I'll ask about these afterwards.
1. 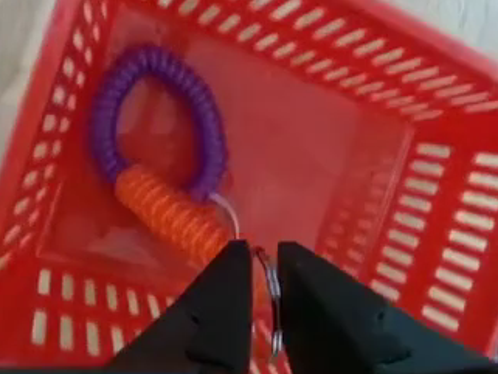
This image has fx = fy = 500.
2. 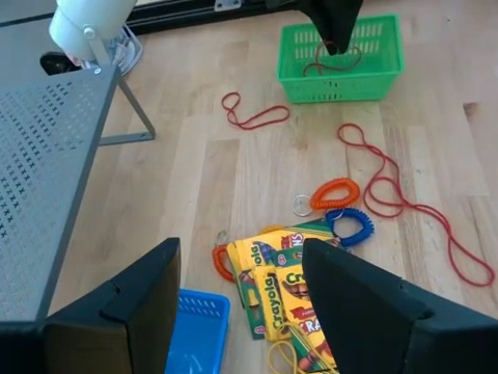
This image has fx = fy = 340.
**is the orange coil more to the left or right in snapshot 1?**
left

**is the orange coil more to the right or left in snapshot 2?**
right

